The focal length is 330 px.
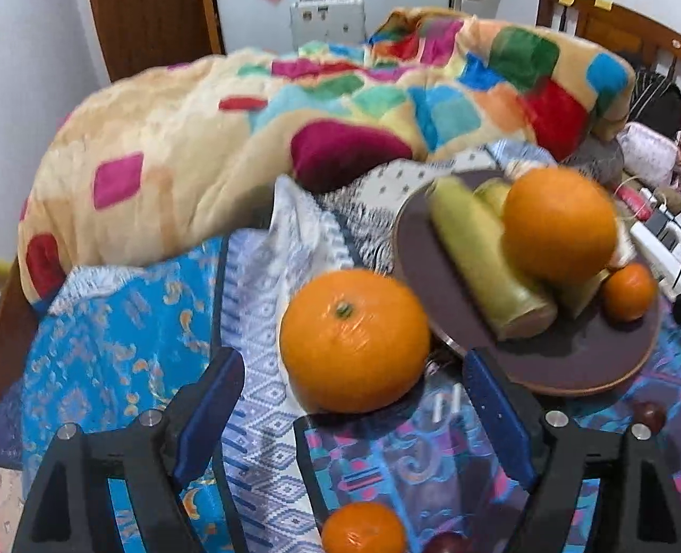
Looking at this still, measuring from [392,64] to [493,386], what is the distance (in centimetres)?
92.0

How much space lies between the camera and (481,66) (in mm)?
539

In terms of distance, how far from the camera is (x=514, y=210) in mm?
131

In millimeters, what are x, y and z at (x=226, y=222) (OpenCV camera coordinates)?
(-133, -61, 358)

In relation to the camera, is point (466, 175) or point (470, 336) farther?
point (466, 175)

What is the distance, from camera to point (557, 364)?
13.8 centimetres

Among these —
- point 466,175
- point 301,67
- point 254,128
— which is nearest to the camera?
point 466,175

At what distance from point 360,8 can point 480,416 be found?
1681mm

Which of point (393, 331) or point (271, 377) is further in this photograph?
point (271, 377)

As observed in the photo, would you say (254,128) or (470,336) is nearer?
(470,336)

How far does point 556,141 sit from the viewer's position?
43.6 cm

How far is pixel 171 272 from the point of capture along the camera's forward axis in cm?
19.2

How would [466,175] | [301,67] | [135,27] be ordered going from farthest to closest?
[135,27] → [301,67] → [466,175]

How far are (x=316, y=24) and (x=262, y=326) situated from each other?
1585 mm

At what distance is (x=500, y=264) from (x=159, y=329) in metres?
0.188

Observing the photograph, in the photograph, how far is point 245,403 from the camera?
156 mm

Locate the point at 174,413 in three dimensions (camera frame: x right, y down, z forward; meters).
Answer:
(-0.044, 0.036, 0.072)

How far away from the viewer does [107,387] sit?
0.491ft

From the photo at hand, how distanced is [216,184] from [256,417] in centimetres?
30.7

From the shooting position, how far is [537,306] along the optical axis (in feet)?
0.426

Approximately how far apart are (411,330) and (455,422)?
0.178ft

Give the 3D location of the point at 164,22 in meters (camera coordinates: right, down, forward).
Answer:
(-1.280, -1.772, 1.521)

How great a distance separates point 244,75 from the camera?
1.972 ft
